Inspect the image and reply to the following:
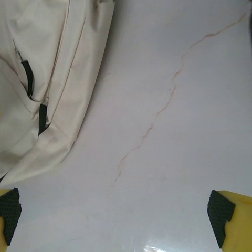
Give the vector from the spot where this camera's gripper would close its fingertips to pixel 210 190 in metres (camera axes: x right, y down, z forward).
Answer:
(0.076, 0.020, 0.084)

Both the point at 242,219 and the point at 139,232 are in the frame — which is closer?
the point at 242,219

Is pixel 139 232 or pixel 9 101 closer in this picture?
pixel 139 232

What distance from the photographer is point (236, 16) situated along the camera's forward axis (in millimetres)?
168

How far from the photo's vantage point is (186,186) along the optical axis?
0.621ft

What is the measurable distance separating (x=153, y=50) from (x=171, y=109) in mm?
63

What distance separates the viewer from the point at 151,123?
209 millimetres

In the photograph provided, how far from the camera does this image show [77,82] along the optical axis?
232 millimetres

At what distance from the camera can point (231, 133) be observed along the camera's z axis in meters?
0.169

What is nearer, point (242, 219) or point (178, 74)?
point (242, 219)

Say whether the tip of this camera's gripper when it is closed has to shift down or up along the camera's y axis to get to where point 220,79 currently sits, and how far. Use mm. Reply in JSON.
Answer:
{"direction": "up", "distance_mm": 72}

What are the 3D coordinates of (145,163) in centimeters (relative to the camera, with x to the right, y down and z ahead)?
(1.9, 3.9, 21.3)

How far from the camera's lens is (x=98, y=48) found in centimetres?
21.2

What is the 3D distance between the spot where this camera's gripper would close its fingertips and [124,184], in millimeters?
137

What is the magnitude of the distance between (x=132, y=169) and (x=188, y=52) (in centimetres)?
12.8

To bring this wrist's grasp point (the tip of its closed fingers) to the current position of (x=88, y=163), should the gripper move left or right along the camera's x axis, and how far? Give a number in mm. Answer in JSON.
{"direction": "left", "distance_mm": 41}

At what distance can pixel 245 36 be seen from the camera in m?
0.164

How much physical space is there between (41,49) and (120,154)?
167 mm

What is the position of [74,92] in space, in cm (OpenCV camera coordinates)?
(-6.0, -3.9, 23.8)

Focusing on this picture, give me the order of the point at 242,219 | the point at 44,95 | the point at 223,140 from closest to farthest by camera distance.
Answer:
the point at 242,219, the point at 223,140, the point at 44,95

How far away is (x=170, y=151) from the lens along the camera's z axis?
0.649 feet

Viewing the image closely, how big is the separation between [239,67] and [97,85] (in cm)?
14.8

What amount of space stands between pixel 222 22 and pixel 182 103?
0.072 meters

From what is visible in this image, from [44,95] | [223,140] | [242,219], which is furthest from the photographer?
[44,95]

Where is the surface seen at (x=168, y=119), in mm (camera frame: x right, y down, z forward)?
(40, -6, 199)

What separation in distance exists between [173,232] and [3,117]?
12.32 inches

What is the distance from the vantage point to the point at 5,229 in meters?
0.080
